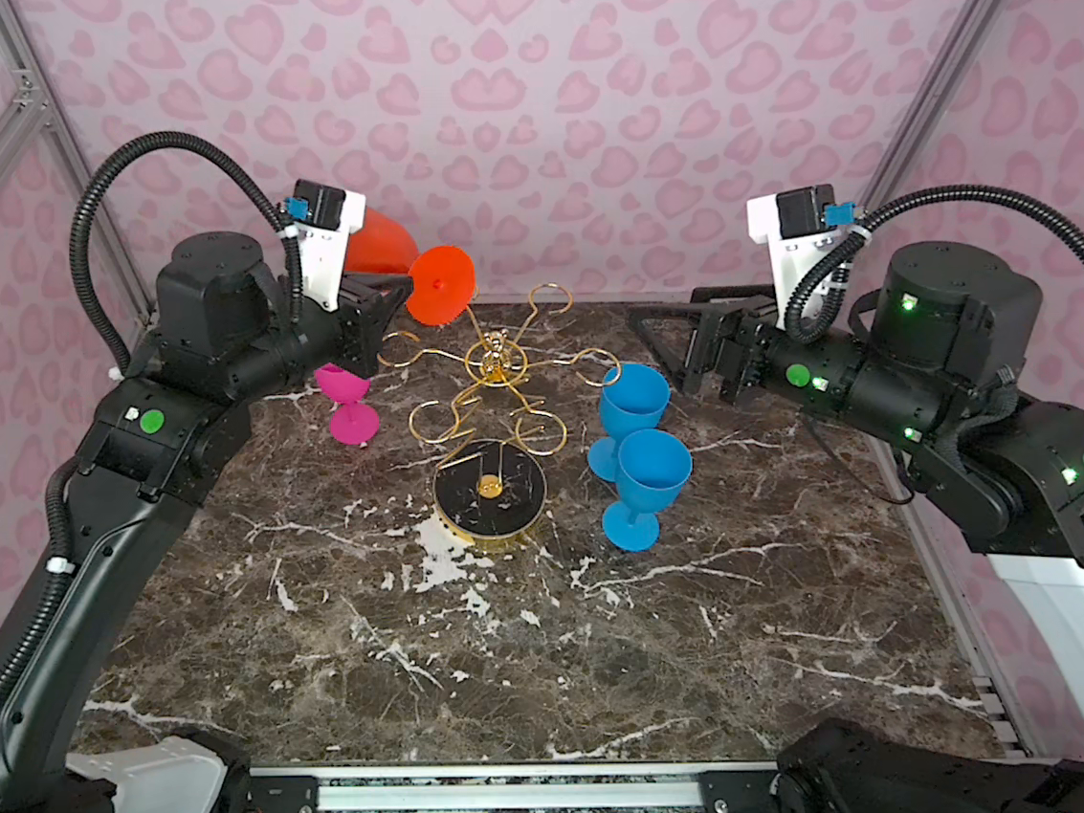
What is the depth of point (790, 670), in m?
0.842
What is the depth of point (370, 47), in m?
0.940
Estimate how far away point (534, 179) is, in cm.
108.8
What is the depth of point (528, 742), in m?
0.796
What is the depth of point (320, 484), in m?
1.004
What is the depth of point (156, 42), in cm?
92.0
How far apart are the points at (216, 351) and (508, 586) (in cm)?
58.3
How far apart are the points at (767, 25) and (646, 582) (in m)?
0.732
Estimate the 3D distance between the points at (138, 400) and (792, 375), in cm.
42.6
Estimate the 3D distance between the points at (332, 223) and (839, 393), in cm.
36.3
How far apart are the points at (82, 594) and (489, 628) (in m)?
0.572
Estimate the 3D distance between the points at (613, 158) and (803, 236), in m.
0.643
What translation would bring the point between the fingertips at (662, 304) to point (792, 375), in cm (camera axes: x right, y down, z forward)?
5.8, 5.5, -9.5
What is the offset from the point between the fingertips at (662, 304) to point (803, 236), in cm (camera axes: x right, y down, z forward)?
5.8, -3.5, -10.9
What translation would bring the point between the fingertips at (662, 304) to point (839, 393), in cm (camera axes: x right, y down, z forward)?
7.8, 6.6, -11.6
